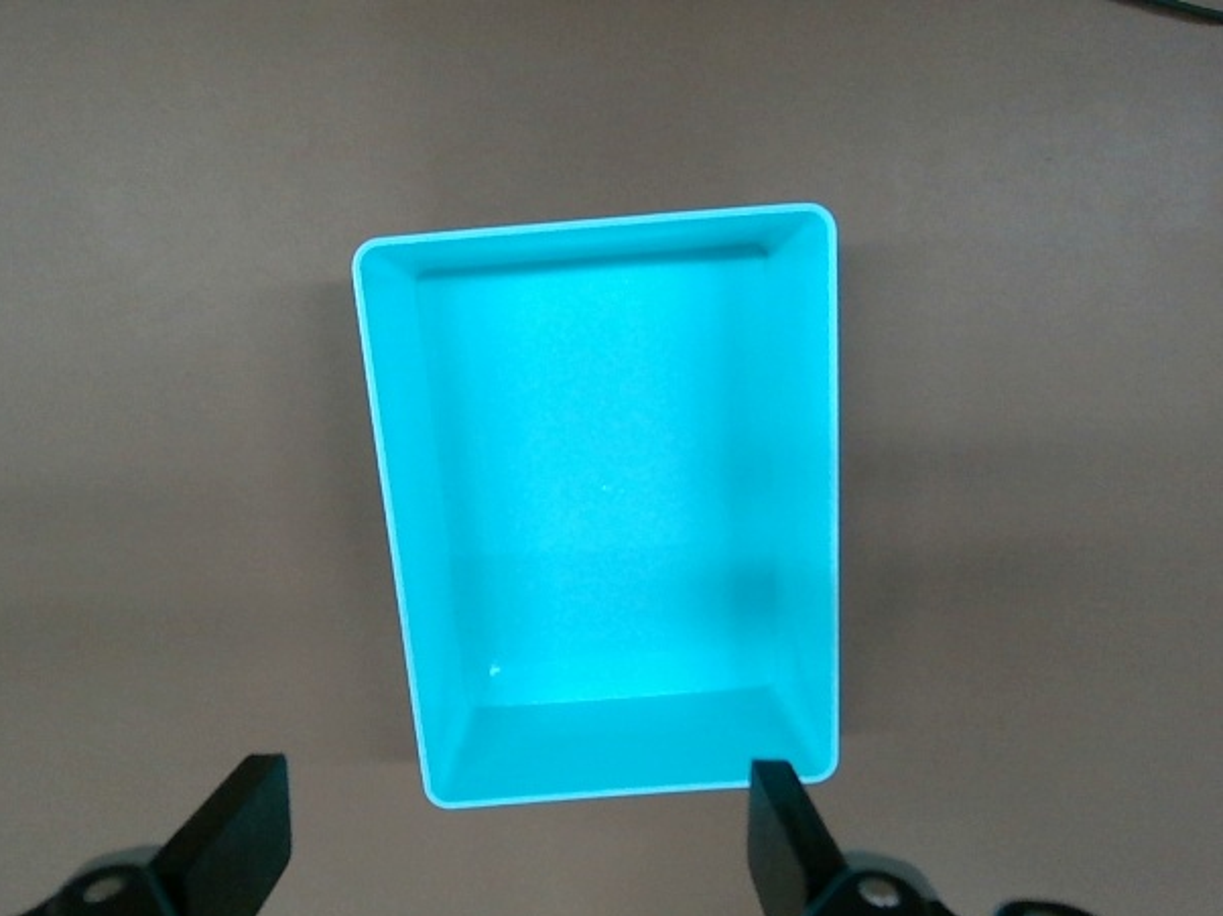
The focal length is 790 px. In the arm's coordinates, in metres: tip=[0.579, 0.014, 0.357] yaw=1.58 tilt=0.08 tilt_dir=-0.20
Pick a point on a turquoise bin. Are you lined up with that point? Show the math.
Turquoise bin: pixel (606, 395)
Spot straight below the gripper: (562, 494)
Gap right in the image ≈ 0.026 m
Gap up in the image ≈ 0.057 m
Image right, in the arm's axes = (cos(yaw), sin(yaw)) = (cos(1.58), sin(1.58)) = (-0.009, 1.000)
Image up, in the arm's axes = (-sin(yaw), cos(yaw)) = (-1.000, -0.009)
Move = gap right * image right + gap up * image up = 0.026 * (-0.009, 1.000) + 0.057 * (-1.000, -0.009) = (-0.057, 0.025) m
New position = tip + move = (0.579, 0.014) + (-0.057, 0.025) = (0.522, 0.039) m
Length of the move = sqrt((-0.057)^2 + 0.025^2) = 0.062 m
Lined up (within 0.02 m)? 0.062 >= 0.02, so no
